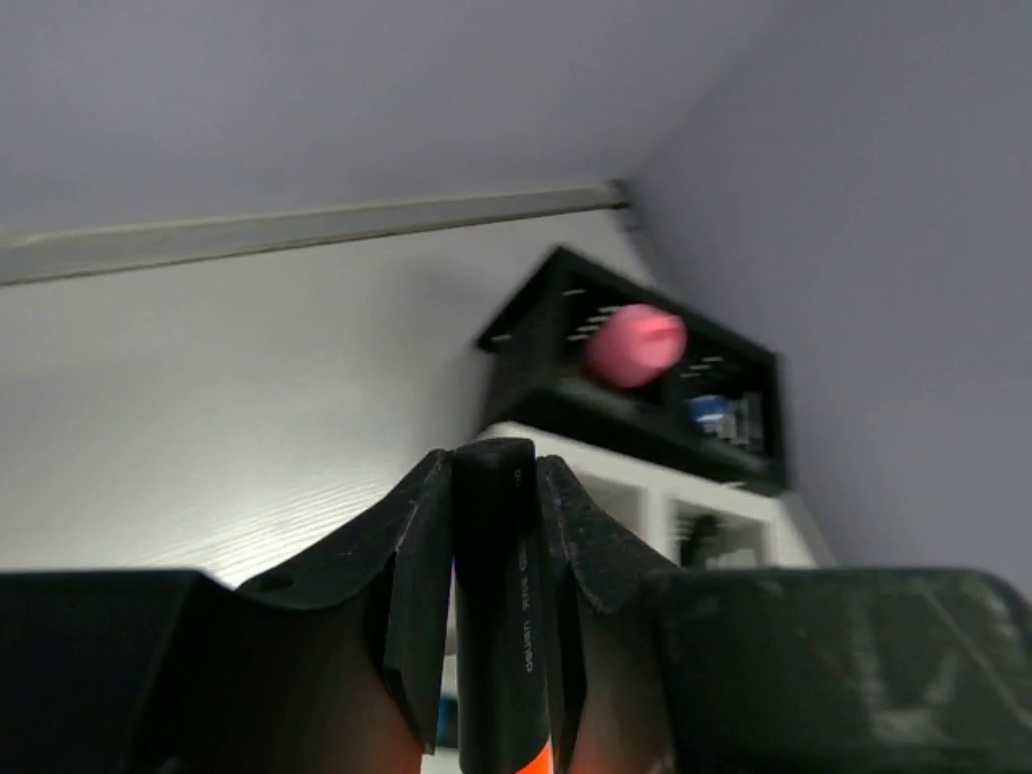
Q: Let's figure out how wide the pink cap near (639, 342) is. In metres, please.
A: Roughly 0.051 m
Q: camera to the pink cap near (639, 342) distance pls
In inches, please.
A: Roughly 13.7 in
